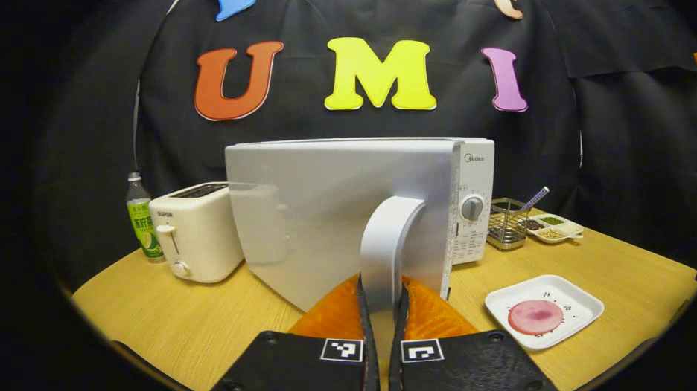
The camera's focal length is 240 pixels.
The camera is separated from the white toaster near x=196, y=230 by 30.0 centimetres.
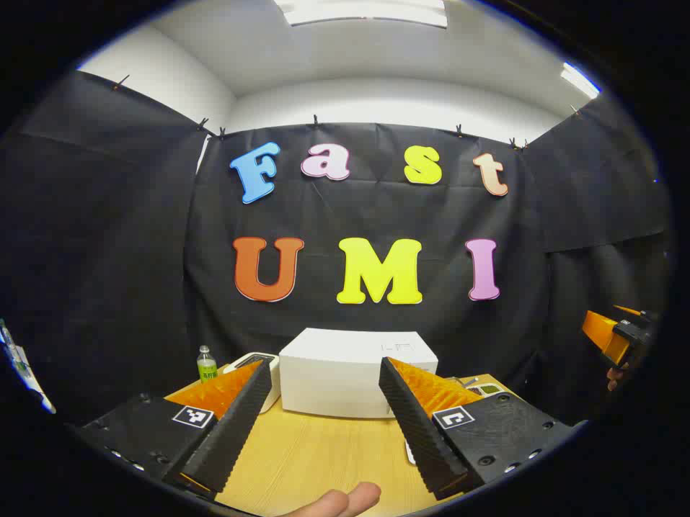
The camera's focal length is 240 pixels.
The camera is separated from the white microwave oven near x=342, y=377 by 48.0 centimetres.
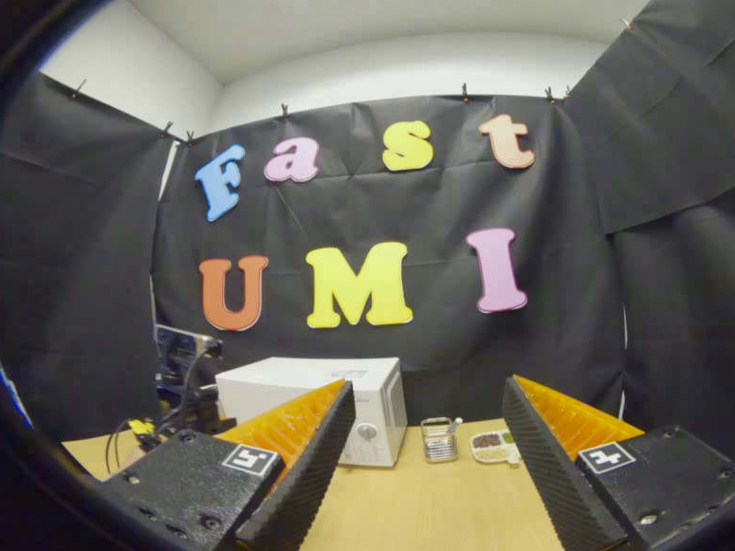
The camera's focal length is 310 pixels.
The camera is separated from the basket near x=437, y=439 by 61.0 centimetres.
